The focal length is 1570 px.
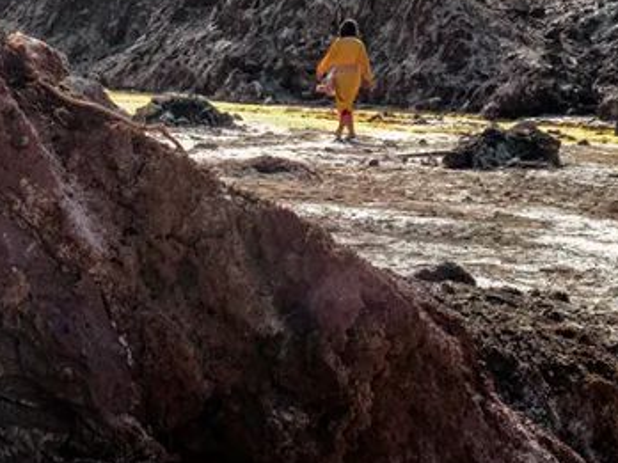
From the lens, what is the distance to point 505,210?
12.4 m

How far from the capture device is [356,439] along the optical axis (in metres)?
5.64

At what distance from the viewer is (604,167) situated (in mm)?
16319

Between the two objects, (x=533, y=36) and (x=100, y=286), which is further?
(x=533, y=36)

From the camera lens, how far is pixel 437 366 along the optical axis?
5.84 meters

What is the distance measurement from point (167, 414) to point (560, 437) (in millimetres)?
1619

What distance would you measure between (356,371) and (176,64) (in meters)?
28.8

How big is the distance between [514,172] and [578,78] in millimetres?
12884

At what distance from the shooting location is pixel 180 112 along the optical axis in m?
20.1

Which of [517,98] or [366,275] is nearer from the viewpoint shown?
[366,275]

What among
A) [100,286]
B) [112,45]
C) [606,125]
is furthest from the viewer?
[112,45]

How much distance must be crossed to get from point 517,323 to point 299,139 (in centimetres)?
1212

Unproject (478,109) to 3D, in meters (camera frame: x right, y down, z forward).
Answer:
(3.01, -2.18, 27.70)

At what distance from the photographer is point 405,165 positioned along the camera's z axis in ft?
52.3

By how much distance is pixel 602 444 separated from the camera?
615 cm

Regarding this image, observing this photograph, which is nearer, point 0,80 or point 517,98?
point 0,80

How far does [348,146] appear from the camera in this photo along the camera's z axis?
18.1 m

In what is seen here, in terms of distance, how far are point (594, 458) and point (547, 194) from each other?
777cm

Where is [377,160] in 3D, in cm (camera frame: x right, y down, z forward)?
(72, -75, 1635)

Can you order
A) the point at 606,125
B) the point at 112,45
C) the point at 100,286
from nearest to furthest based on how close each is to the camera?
1. the point at 100,286
2. the point at 606,125
3. the point at 112,45

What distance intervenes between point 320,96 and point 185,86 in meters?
4.22

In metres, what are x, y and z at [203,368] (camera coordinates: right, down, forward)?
(-0.37, 0.48, 5.57)

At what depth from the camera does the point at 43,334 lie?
5.27 metres
